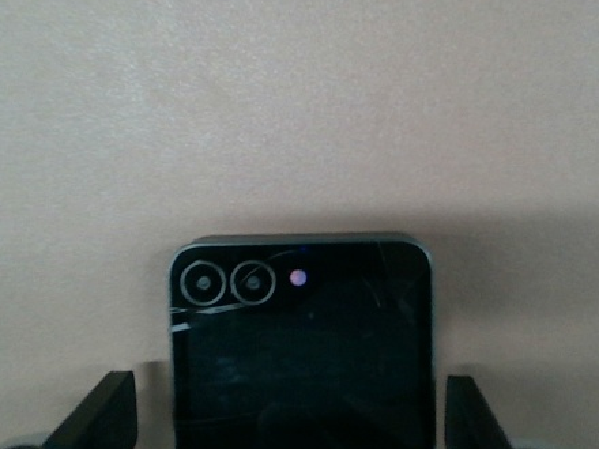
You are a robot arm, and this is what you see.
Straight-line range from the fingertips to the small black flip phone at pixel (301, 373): 29 millimetres.
